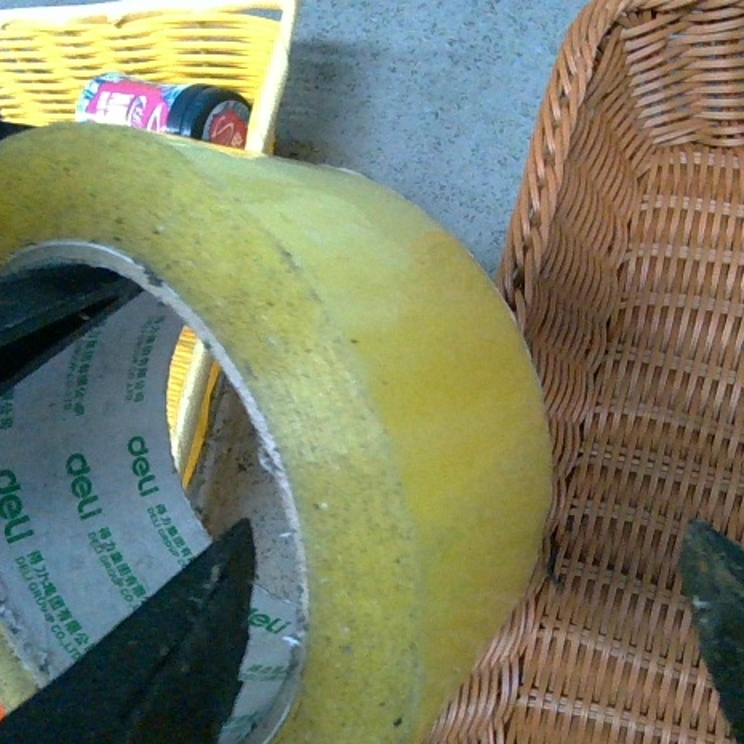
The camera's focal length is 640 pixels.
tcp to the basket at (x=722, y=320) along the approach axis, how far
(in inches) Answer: Around 5.9in to go.
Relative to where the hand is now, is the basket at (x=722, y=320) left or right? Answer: Right, judging by the image.
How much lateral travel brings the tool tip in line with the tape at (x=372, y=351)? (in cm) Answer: That's 1.1cm to the left.
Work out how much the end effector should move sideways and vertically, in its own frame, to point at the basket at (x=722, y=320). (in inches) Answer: Move the gripper 4.5in to the right and 1.1in down.
